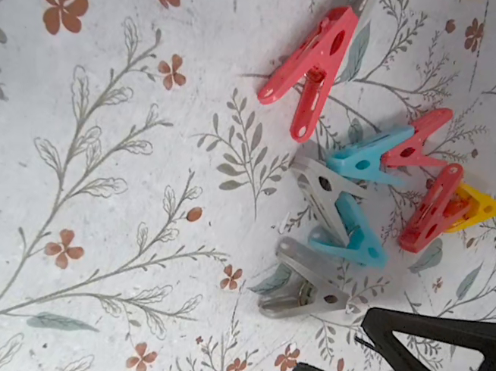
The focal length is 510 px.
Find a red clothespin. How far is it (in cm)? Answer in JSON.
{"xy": [443, 207], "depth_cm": 30.2}
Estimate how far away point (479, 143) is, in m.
0.324
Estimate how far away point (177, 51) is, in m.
0.195
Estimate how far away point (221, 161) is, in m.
0.220
